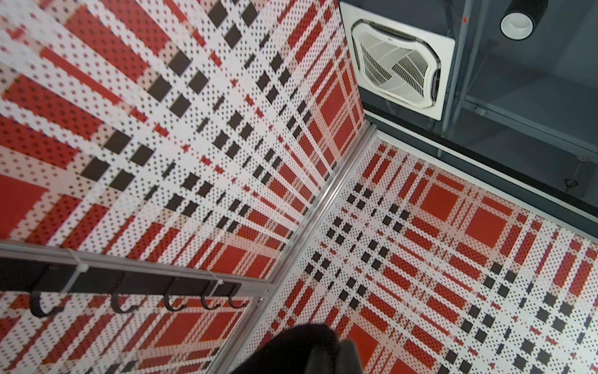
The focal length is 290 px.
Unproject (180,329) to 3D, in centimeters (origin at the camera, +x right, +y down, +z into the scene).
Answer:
(-22.1, 25.5, 58.2)

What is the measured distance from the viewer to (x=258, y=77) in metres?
0.432

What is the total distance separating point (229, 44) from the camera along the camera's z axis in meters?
0.374

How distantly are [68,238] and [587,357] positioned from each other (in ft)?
2.804

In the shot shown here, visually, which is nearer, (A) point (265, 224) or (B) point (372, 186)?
(A) point (265, 224)

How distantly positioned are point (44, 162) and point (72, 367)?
1.015 ft

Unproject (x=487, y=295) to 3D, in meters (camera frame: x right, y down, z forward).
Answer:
(0.413, 0.220, 0.589)

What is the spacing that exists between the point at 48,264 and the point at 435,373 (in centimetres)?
66.4

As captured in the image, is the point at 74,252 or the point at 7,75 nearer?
the point at 7,75

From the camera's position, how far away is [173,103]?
0.355 meters

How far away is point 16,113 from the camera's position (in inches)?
10.37

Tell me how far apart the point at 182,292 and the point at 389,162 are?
1.835 ft

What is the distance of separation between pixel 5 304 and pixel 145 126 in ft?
0.719

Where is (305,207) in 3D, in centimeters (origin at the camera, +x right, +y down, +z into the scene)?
(2.2, 5.0, 74.9)

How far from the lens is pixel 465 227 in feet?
2.121

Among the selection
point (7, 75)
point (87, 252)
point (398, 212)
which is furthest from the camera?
point (398, 212)

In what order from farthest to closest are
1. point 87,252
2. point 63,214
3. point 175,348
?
point 175,348, point 87,252, point 63,214

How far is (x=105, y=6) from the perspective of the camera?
27.1 centimetres

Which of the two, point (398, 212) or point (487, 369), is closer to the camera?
point (487, 369)

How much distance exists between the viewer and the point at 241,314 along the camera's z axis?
2.421ft

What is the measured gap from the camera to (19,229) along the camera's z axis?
306mm

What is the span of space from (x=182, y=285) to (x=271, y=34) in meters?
0.368

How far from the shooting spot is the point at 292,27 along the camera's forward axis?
0.437 metres
